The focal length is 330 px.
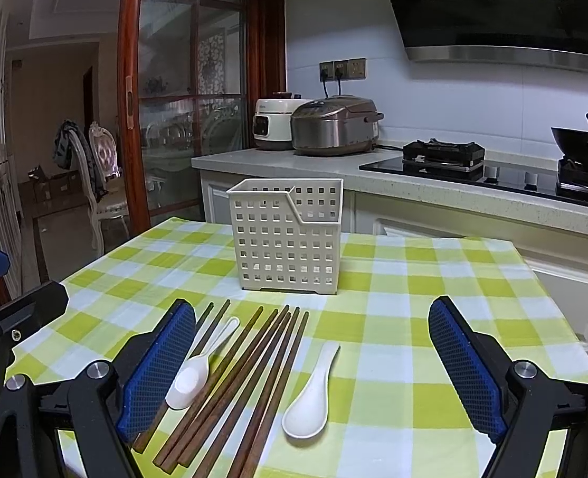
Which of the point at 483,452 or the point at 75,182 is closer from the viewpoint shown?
the point at 483,452

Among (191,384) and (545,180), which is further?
(545,180)

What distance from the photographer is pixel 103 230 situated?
2.247 m

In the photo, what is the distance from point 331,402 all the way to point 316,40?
158.5 cm

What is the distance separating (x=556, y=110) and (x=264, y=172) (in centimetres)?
104.7

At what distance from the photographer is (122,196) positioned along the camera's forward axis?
2321 millimetres

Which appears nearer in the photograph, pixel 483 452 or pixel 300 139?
pixel 483 452

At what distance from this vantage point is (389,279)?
48.8 cm

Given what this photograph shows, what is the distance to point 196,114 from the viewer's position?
1447mm

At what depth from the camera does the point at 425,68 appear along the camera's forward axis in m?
1.091

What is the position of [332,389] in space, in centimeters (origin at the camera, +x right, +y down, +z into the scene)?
(3.6, 14.6, 29.1)

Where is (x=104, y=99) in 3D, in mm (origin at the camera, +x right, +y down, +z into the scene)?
(-2966, -2080, 4069)

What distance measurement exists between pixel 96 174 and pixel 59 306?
102.56 inches

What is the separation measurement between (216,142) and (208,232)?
1.015 meters

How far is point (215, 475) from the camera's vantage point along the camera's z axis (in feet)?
0.664

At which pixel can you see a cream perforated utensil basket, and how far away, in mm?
(287, 248), 437 mm

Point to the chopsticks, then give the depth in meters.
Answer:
(219, 373), 0.313 meters

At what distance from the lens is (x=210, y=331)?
0.382m

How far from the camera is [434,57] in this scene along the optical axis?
0.990m
